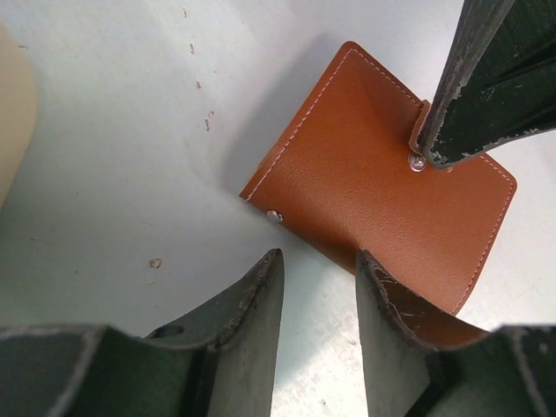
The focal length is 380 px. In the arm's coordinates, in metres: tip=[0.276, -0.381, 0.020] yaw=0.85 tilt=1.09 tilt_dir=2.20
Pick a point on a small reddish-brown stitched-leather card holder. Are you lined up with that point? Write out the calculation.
Small reddish-brown stitched-leather card holder: pixel (335, 181)
Spot straight below the gripper: (308, 259)
Gap right in the picture ≈ 0.003 m
Gap up in the picture ≈ 0.028 m
Picture right, in the arm's axes = (cos(yaw), sin(yaw)) = (cos(0.85), sin(0.85)) = (0.660, 0.751)
Picture up, in the arm's axes = (-sin(yaw), cos(yaw)) = (-0.751, 0.660)
Move = gap right × picture right + gap up × picture up = 0.003 × (0.660, 0.751) + 0.028 × (-0.751, 0.660) = (-0.019, 0.021) m
Target = tip + move = (0.276, -0.381) + (-0.019, 0.021) = (0.257, -0.360) m
Distance to move = √((-0.019)² + 0.021²) = 0.028 m
Lined up (within 0.02 m)? 0.028 ≥ 0.02, so no
